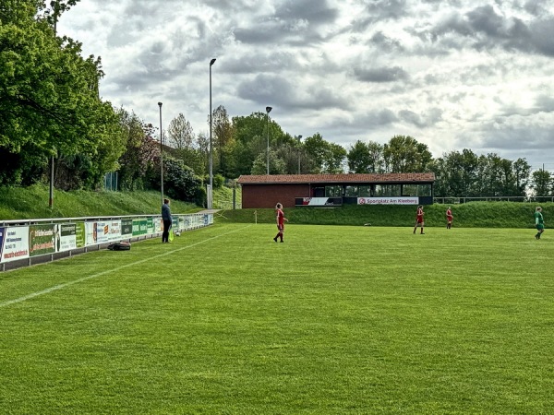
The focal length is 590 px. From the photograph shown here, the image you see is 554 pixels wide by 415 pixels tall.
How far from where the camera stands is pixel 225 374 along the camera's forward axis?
17.9 feet

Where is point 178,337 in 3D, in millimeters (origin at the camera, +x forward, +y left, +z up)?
(7070, 1175, -1551)

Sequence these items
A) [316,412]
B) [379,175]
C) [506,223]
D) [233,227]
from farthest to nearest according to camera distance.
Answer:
[379,175] > [506,223] > [233,227] > [316,412]

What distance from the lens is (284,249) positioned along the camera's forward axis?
22.2 m

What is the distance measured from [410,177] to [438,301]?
61.6 m

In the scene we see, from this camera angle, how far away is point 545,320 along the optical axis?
8109 mm

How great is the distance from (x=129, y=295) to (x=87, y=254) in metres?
9.95

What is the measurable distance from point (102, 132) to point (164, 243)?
26.7 feet

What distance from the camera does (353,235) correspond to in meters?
34.0

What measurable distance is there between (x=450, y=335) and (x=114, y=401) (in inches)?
165

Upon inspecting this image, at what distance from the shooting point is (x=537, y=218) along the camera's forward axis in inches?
1282

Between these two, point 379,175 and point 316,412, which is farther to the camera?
point 379,175

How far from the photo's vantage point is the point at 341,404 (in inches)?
184

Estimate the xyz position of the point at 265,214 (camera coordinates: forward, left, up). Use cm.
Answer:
(6431, 125, -75)

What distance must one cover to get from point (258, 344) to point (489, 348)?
2561 millimetres

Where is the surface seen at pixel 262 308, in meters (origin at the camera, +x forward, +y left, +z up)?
(9.09, 0.22, -1.55)

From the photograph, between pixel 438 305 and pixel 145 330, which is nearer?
pixel 145 330

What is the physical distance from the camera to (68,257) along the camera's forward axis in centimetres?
1880

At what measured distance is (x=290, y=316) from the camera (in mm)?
8383

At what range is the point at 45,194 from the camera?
4175 centimetres

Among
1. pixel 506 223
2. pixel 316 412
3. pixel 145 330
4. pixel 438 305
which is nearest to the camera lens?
pixel 316 412

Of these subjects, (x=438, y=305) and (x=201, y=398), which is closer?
(x=201, y=398)

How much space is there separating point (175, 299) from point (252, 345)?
376 centimetres
